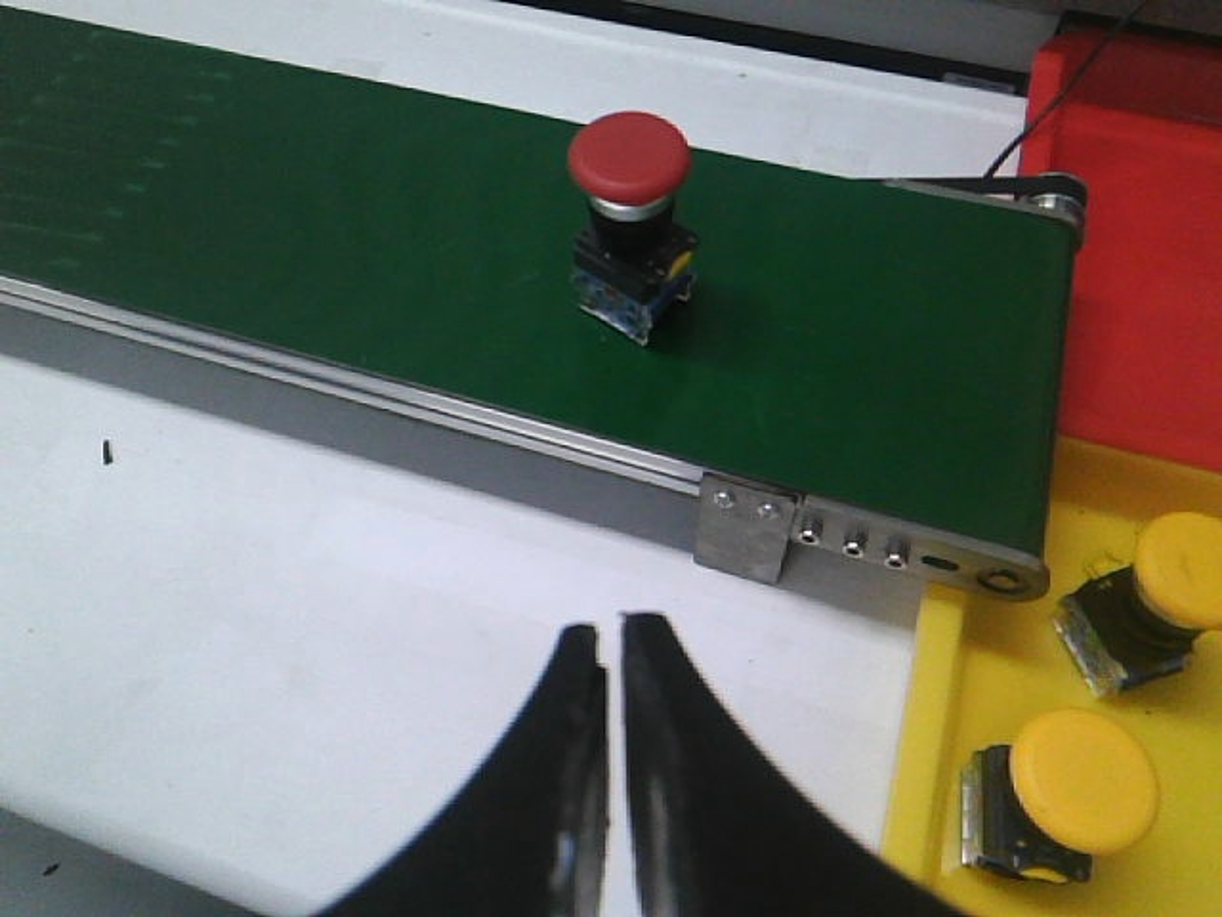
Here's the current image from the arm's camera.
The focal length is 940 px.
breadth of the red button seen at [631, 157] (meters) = 0.038
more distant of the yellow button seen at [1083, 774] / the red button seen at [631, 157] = red button
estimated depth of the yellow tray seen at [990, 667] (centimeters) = 34.6
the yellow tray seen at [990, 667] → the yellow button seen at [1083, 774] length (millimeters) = 94
